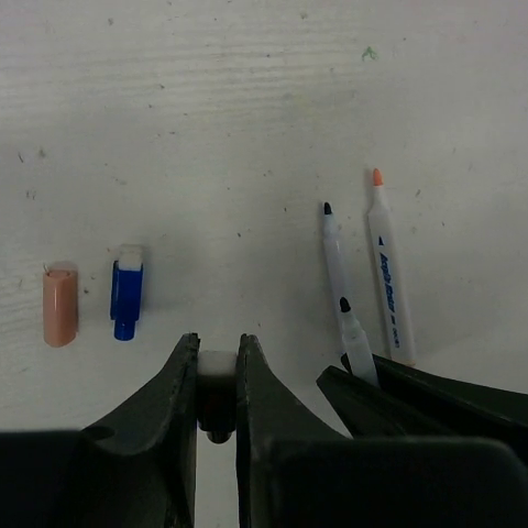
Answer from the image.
> Please report the left/right offset of the pen at 356,347 from the gripper. Give it in cm.
right: 4.8
> how far forward must the claw go to be level with the orange cap at 61,316
Give it in cm. Leave out the unit.
2.1
> Is the pointing axis of your fingers within 4 centimeters of the orange cap at 61,316? Write 1 for yes and 0 for no.
0
